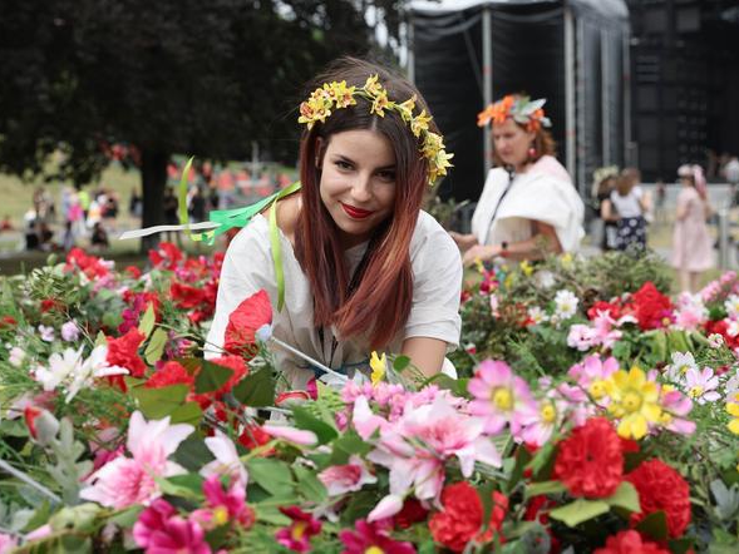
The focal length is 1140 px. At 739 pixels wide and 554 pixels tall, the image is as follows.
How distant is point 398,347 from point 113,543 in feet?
4.61

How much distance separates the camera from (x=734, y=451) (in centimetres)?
150

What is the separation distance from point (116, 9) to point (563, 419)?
1814cm

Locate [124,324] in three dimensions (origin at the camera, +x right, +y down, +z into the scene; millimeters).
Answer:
(-853, 164, 3965)

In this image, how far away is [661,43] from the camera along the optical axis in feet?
115

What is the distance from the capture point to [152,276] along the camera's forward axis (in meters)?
5.09

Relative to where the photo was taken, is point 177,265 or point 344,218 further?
point 177,265

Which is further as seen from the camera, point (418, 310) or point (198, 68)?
point (198, 68)

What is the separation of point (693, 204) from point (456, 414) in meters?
12.8

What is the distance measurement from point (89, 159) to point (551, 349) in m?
21.8

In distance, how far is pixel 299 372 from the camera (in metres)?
2.68

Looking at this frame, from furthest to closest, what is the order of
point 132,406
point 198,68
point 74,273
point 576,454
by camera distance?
point 198,68 > point 74,273 > point 132,406 > point 576,454

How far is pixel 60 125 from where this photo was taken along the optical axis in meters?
21.8

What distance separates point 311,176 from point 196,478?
1.39 meters

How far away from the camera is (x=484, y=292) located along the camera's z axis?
5269mm

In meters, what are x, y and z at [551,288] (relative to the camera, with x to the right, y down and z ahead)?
(0.82, 0.05, 5.14)

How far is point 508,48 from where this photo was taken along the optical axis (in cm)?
1716

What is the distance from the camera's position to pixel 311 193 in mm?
2654

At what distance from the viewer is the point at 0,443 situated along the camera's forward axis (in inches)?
57.7

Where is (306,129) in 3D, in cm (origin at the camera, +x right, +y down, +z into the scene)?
(-15, -35, 271)

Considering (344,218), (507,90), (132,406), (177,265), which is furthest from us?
(507,90)

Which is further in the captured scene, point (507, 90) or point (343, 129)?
point (507, 90)

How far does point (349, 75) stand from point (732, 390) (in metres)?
1.23
